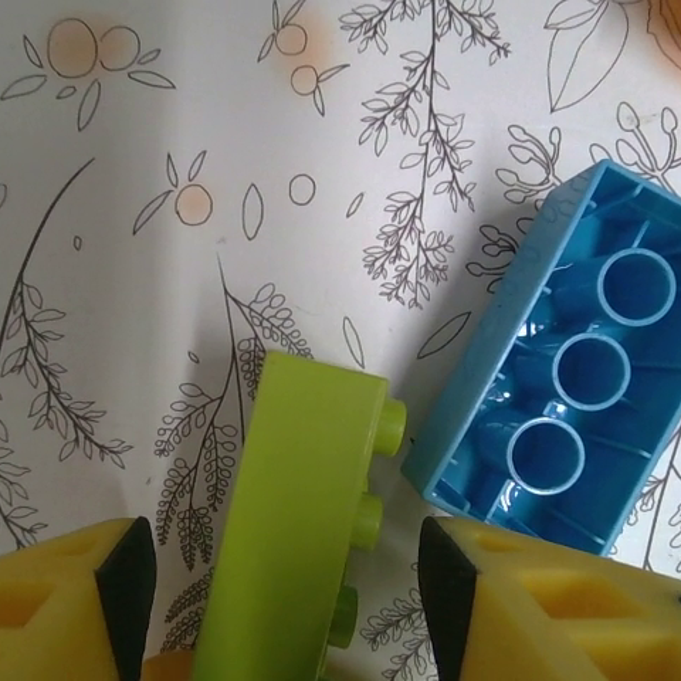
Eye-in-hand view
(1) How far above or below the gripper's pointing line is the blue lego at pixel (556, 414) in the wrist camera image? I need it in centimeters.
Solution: 1.6 cm up
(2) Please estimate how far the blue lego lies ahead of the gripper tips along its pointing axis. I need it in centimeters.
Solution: 1.5 cm
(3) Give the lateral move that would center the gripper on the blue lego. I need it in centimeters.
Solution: 4.9 cm to the right
